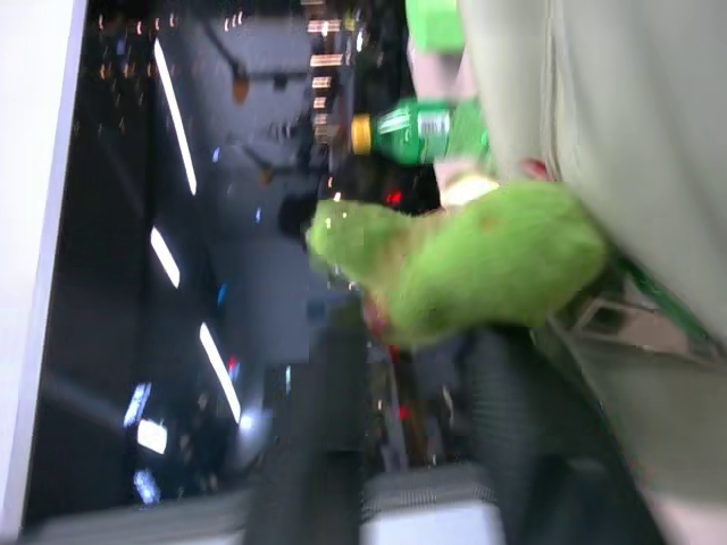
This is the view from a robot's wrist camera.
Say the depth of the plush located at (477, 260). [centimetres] 8.1 centimetres.
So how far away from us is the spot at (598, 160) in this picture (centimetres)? 8.0 centimetres.
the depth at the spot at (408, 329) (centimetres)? 8.3 centimetres.
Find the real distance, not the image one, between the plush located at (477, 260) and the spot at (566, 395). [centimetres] 2.7 centimetres.
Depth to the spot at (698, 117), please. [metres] 0.068 metres.
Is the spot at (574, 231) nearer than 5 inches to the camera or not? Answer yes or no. Yes.
